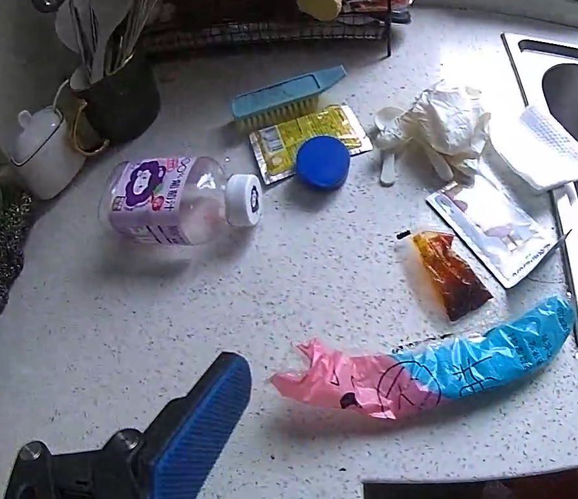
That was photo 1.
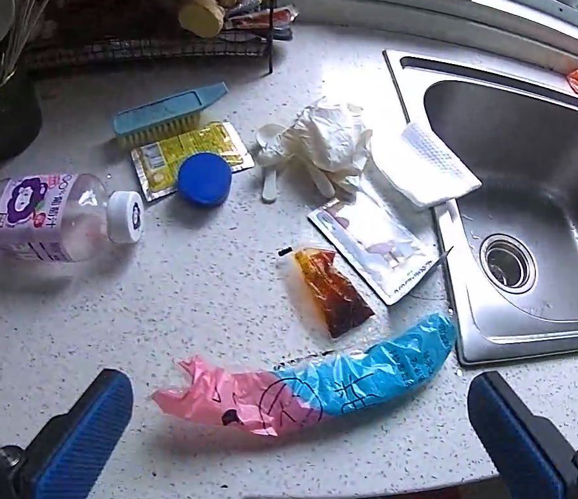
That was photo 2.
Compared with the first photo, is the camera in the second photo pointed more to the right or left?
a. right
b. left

a

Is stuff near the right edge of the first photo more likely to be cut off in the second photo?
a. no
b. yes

a

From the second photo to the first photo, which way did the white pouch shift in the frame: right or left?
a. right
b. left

a

